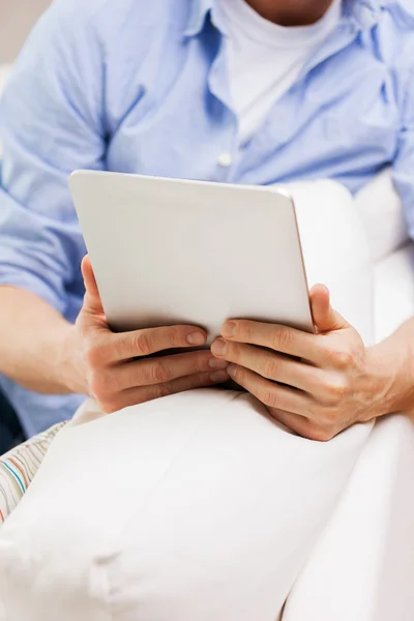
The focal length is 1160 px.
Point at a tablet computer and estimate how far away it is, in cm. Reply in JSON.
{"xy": [191, 252], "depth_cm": 119.6}
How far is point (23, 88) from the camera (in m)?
1.587
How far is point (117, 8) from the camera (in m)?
1.586
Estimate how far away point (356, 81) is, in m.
1.666
